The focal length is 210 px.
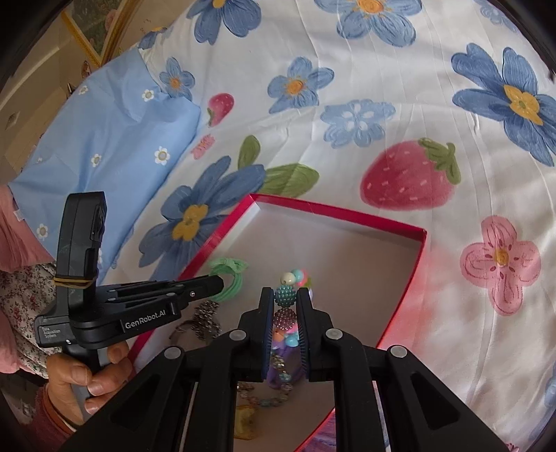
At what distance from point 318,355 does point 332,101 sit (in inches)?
14.21

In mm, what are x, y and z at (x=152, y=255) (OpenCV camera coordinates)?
(-240, 32, 344)

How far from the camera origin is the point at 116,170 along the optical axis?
1.426 feet

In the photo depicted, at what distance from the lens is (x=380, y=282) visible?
0.490ft

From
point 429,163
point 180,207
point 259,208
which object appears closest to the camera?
point 429,163

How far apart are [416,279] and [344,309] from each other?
6.1 centimetres

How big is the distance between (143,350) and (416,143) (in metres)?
0.42

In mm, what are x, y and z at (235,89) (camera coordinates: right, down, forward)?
(-112, -360, 418)

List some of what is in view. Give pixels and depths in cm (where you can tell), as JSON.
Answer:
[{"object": "light-blue pillow", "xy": [115, 146], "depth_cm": 49.2}, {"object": "multicoloured beaded bracelet", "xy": [285, 296]}, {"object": "bed", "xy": [399, 115], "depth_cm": 22.4}]

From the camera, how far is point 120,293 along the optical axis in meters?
0.15

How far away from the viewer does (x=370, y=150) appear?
0.782 ft

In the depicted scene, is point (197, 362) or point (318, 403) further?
point (318, 403)

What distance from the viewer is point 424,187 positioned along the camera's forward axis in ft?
0.56

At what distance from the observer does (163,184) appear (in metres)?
0.48

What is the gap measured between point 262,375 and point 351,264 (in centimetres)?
12.8

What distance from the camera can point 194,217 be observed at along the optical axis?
34.0 cm

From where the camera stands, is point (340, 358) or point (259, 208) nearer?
point (340, 358)

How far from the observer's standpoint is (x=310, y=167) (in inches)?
11.06
